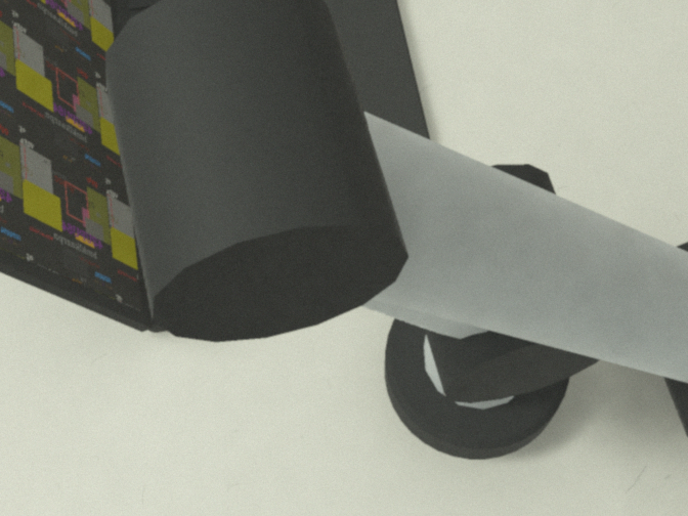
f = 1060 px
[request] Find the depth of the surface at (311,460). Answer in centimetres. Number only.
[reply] 65.7
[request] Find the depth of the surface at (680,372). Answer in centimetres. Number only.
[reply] 54.6
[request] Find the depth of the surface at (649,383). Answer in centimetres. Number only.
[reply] 67.2
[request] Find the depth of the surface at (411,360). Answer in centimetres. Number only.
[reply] 64.5
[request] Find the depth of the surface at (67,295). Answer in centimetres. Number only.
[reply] 61.3
